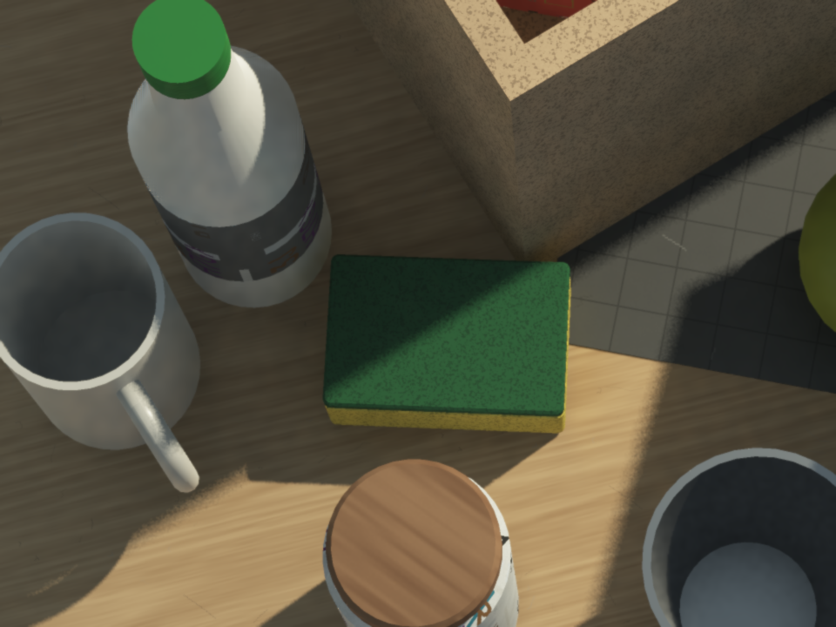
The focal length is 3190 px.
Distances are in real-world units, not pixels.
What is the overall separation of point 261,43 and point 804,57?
22.3 centimetres

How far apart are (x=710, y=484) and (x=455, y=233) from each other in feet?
0.57

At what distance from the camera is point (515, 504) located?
3.977ft

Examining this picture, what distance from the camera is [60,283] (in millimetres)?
1207

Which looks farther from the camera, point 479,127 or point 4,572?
point 4,572

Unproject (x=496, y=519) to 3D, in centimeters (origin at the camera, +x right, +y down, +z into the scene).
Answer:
(2.7, 7.0, 107.8)

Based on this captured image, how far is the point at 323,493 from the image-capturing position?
1217mm

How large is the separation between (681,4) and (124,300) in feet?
0.99

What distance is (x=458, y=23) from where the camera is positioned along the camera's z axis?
1031mm

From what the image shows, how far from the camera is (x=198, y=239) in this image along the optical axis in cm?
114.7

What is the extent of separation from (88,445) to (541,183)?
0.718 ft

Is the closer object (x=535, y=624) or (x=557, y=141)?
(x=557, y=141)

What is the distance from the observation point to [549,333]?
3.903 feet

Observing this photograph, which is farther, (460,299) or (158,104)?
(460,299)

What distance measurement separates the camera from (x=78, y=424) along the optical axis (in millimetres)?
1186

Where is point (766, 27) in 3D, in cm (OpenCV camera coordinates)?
(12.1, -10.0, 111.2)

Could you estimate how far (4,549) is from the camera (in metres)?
1.22
